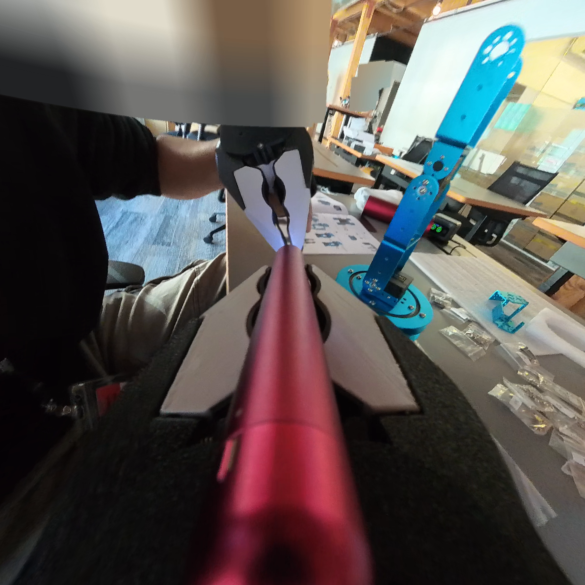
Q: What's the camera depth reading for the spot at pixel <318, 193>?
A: 0.832 m.
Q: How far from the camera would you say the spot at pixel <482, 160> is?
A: 4.232 m.
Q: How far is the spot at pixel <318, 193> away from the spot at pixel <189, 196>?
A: 0.540 m.
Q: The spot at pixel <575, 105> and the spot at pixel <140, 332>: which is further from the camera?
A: The spot at pixel <575, 105>.
